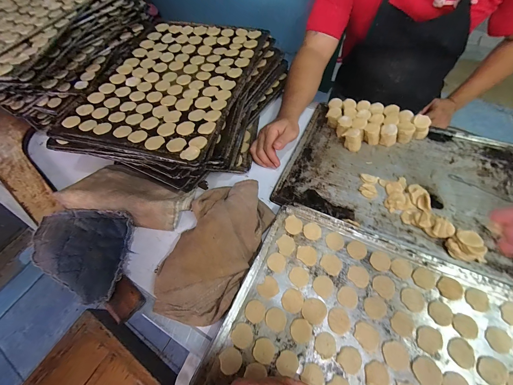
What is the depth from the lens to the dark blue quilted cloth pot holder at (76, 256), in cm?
40.8
